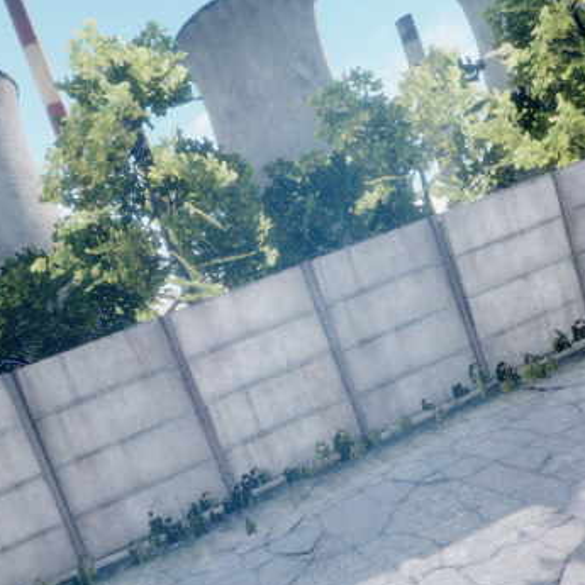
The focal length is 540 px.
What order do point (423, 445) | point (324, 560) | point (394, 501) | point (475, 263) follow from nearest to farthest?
point (324, 560) < point (394, 501) < point (423, 445) < point (475, 263)

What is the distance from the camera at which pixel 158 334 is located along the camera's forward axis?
32.7 ft

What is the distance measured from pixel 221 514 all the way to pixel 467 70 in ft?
54.7

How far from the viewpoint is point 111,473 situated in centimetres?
946

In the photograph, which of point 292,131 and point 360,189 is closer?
point 360,189

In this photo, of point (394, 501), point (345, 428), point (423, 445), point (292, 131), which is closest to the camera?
point (394, 501)

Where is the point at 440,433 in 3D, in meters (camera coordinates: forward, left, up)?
(9.87, -2.66, -2.60)

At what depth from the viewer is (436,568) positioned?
5975mm

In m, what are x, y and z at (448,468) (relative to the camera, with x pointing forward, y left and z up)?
(8.34, -2.39, -2.76)

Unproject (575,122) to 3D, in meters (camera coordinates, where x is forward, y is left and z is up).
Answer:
(16.34, -7.94, 4.69)

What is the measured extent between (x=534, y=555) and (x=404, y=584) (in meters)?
1.41

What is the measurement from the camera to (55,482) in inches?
357

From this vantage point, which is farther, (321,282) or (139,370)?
(321,282)

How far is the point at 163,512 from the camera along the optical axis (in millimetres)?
9619

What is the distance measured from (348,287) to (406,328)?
1.49 metres

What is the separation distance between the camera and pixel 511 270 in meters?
11.8

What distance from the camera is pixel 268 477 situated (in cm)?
1006

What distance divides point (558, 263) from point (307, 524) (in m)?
8.03

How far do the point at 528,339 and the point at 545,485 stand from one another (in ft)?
18.0

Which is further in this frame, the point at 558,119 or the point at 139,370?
the point at 558,119

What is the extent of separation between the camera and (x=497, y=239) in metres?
11.7

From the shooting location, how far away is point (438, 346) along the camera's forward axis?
1140 centimetres

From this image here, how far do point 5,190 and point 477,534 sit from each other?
78712 mm
